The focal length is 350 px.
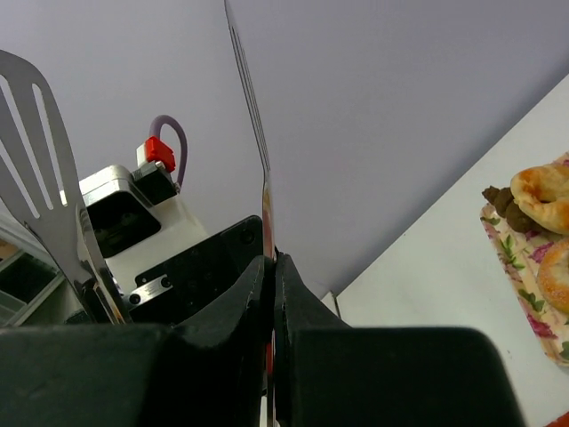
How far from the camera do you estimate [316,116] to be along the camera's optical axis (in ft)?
2.25

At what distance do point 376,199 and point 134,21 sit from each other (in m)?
0.57

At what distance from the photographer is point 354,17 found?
615mm

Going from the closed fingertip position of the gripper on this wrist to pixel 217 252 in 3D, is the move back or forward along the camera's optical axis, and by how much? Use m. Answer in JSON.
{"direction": "forward", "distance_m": 0.048}

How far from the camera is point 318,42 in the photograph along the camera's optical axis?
630 mm

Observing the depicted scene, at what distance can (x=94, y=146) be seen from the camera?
0.70 m

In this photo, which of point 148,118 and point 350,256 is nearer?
point 148,118

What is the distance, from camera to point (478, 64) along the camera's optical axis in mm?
647

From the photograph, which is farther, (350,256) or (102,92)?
(350,256)

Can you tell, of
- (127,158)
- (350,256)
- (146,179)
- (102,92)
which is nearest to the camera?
(146,179)

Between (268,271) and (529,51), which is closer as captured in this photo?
(268,271)

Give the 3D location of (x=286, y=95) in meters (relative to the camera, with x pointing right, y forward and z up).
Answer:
(0.001, 0.669, 0.229)

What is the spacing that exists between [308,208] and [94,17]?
0.53m

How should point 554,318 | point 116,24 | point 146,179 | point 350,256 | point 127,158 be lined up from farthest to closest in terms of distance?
point 350,256 → point 127,158 → point 116,24 → point 554,318 → point 146,179

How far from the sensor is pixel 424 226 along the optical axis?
714 mm

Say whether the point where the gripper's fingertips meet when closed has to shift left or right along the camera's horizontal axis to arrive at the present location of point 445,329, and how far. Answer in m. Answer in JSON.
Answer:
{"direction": "right", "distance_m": 0.021}

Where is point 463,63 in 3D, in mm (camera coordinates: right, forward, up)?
(330, 647, 283)

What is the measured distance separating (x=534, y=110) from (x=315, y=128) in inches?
16.13

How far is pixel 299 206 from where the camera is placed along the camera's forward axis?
766 millimetres

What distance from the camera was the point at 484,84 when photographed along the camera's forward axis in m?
0.66

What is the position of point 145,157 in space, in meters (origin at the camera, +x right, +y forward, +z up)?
(-0.079, 0.196, 0.033)

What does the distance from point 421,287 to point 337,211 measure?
0.24 metres

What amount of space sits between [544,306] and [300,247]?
1.569 feet

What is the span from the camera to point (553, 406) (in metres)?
0.36

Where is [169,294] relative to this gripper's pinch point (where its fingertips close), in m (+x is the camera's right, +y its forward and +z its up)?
(-0.060, 0.046, -0.024)

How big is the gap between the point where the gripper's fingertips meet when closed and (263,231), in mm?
50

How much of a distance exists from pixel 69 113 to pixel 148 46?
0.21 meters
